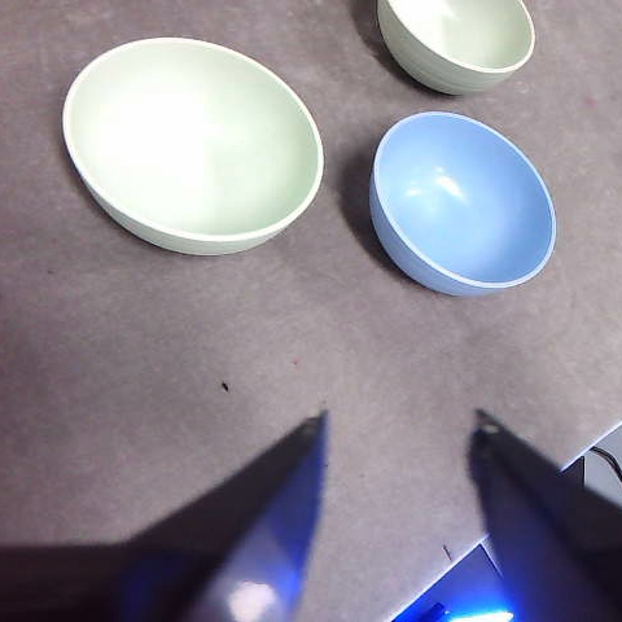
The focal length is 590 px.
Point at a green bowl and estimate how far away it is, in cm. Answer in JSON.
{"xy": [193, 144], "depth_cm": 38.3}
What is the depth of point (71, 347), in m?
0.31
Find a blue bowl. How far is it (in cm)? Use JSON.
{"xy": [464, 200], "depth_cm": 45.0}
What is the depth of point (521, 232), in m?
0.42
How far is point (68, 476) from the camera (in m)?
0.29
